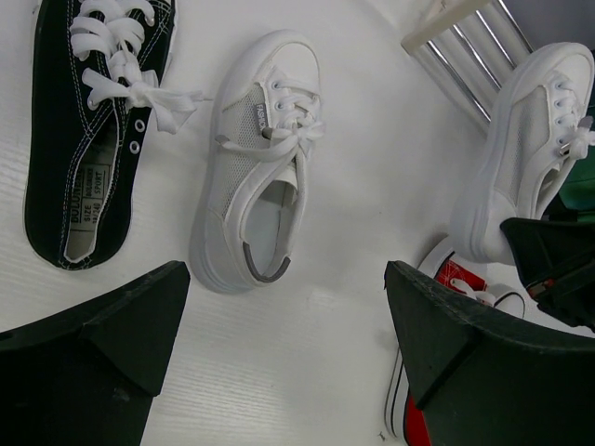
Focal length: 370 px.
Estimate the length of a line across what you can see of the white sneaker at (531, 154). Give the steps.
Physical size ~ 22.8 cm
Edges: (489, 262), (575, 44)
Size in pixels = sqrt((575 - 489)**2 + (262 - 44)**2) = 234 px
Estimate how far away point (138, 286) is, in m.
0.112
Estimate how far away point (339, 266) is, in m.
0.379
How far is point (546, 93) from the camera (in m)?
0.333
